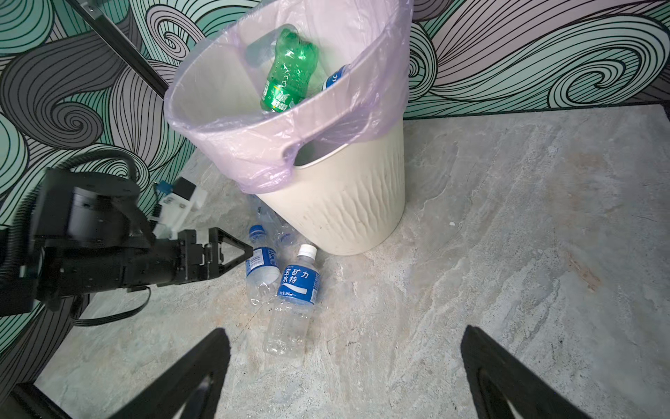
**Question:** Would the green bottle be too far away for the gripper fingertips to reach if they can move at most 59 centimeters in a straight line?
(A) No (B) Yes
**Answer:** (A)

**Question:** Is a 40 centimeters forward movement of the gripper going to undershoot the white cap @ (308,250) with the fingertips?
(A) No (B) Yes
**Answer:** (A)

**Question:** To back off from the white cap @ (308,250), should the gripper slide right or left?
(A) right (B) left
**Answer:** (A)

